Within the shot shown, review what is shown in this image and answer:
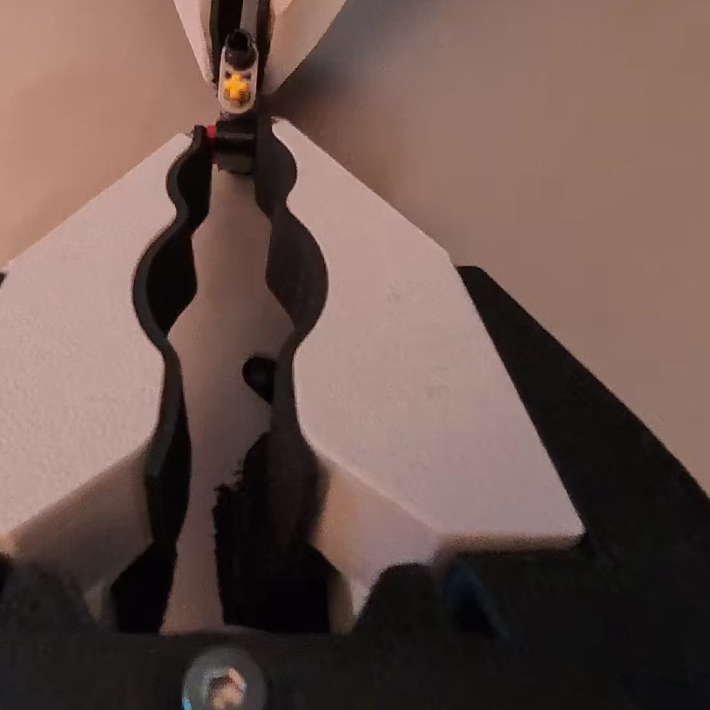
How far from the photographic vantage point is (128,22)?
15.3cm

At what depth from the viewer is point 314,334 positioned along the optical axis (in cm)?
8.6

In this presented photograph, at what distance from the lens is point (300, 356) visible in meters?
0.083

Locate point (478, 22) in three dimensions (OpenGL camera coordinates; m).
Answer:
(0.029, 0.079, -0.162)

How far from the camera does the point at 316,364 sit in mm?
83

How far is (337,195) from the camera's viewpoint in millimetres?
107

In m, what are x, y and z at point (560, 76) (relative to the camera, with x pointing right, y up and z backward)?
(0.047, 0.066, -0.165)

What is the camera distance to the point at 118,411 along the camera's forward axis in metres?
0.074

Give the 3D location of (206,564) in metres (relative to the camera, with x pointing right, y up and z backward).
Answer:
(-0.036, -0.047, -0.173)

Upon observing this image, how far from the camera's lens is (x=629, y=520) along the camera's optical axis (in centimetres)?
7.4

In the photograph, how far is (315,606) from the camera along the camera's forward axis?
17.6 cm

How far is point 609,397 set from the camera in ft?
0.278

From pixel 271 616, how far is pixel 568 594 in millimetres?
120
